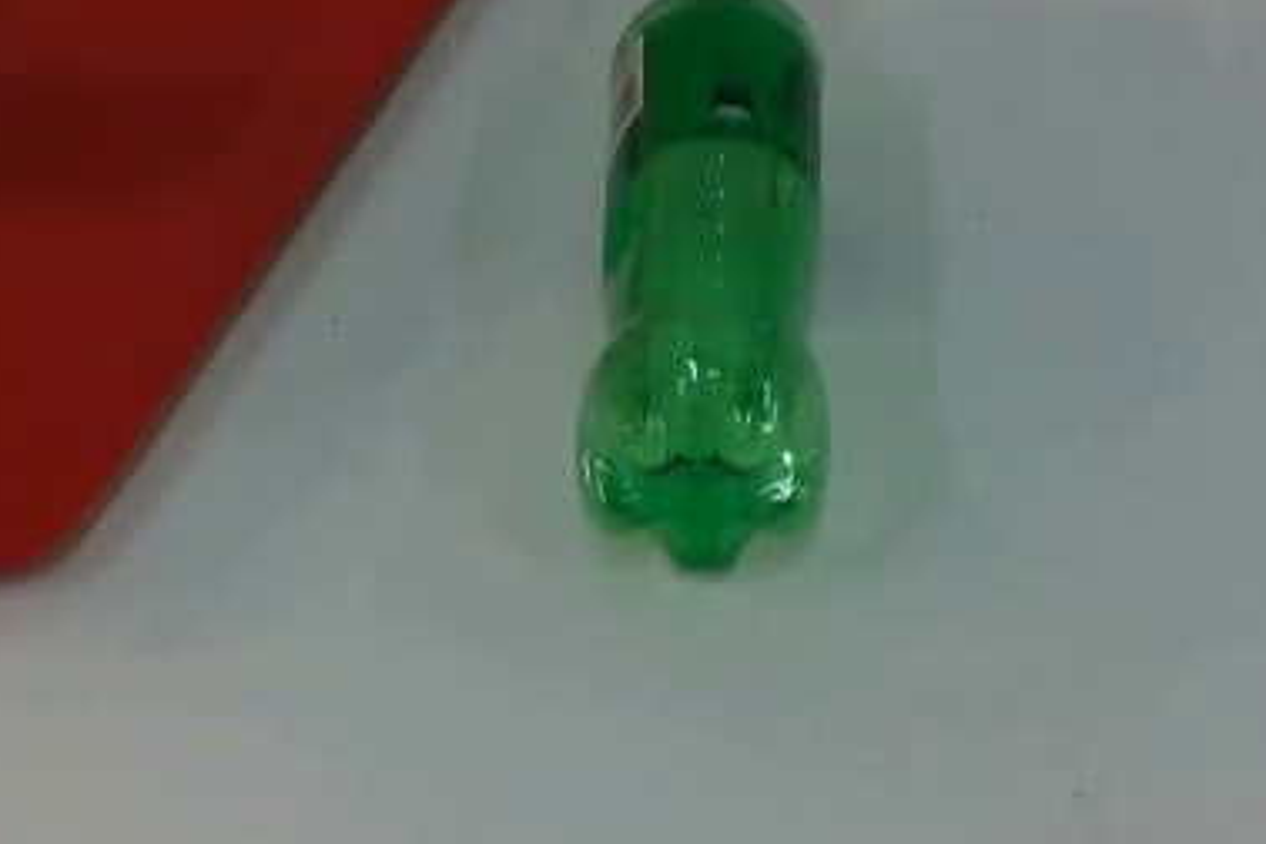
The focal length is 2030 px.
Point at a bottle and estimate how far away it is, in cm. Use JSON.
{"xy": [701, 420], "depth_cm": 47.5}
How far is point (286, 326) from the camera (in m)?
0.571
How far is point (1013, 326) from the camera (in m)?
0.557
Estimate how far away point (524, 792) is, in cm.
46.6
